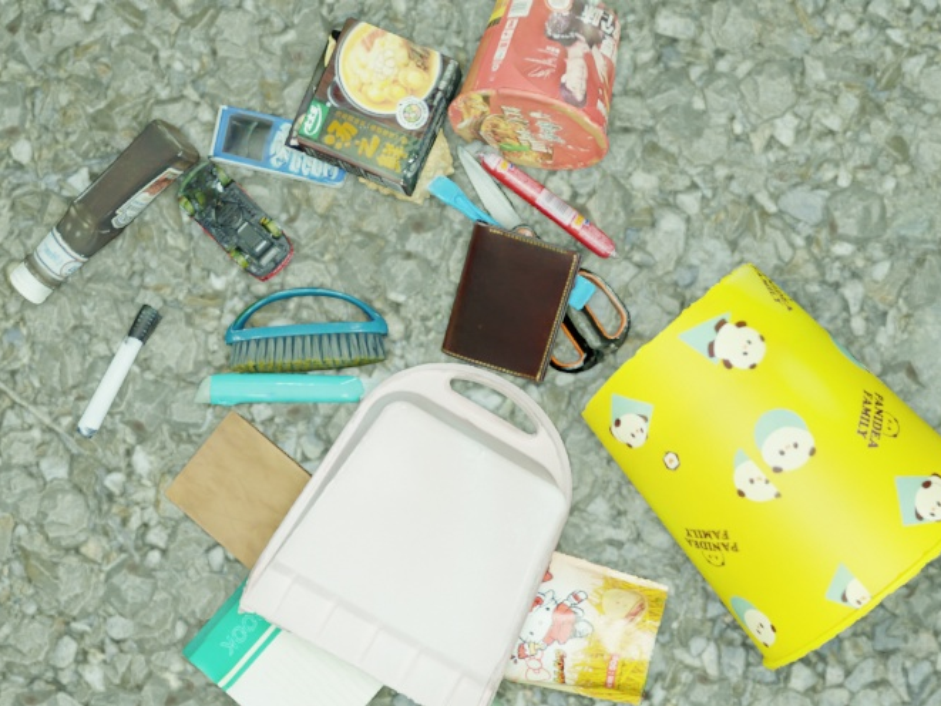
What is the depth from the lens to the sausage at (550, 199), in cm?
114.0
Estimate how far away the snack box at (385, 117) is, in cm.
109.9
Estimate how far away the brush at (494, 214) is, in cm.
113.0
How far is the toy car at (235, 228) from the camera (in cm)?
114.6
